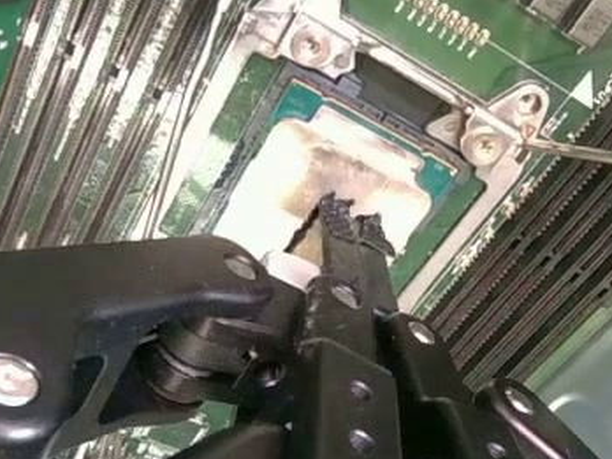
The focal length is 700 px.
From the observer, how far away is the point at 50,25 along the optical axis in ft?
0.496

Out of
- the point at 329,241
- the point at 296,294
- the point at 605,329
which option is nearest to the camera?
the point at 296,294

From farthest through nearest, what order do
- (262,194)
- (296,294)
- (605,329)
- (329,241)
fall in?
(605,329)
(262,194)
(329,241)
(296,294)

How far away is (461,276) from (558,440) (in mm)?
81

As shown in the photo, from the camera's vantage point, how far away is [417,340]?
0.125 meters

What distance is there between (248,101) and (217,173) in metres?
0.019

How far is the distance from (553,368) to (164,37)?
0.141 metres

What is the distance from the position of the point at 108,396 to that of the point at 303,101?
8.6cm

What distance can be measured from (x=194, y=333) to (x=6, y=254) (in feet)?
0.099

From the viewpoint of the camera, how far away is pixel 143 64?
157 millimetres

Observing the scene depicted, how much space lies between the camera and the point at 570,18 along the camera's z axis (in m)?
0.152

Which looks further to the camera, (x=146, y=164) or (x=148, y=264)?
(x=146, y=164)

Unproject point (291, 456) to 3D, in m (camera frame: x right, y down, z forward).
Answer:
(-0.002, 0.026, 0.077)

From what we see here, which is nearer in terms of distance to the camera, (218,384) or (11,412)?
(11,412)

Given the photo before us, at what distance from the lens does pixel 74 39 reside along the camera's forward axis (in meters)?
0.153

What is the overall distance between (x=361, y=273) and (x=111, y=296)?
0.060m

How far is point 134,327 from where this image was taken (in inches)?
3.66

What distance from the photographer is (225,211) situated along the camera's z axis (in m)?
0.170

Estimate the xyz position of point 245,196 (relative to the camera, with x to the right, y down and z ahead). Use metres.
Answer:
(-0.014, -0.008, 0.167)

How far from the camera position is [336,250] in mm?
141

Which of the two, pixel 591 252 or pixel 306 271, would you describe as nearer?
pixel 306 271

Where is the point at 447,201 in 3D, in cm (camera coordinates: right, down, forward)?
(3.5, -0.7, 17.6)

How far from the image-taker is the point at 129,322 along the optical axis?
9.1cm
